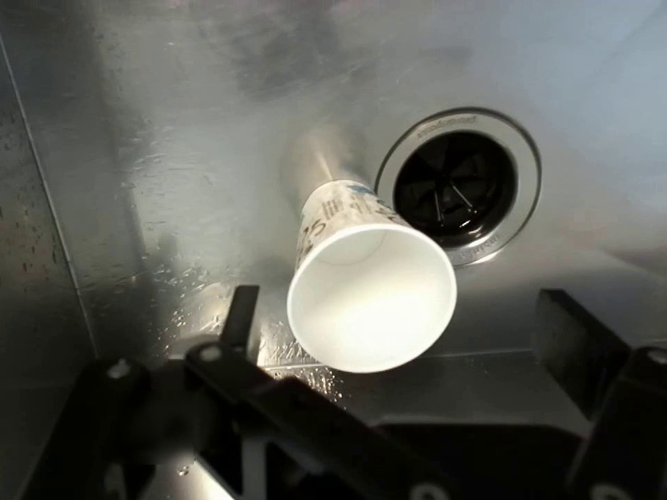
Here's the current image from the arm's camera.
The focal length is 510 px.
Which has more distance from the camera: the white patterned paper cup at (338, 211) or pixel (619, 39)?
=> Pixel (619, 39).
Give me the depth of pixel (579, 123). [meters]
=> 0.351 m.
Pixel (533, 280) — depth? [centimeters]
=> 40.1 cm.
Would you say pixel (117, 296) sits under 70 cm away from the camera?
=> Yep.
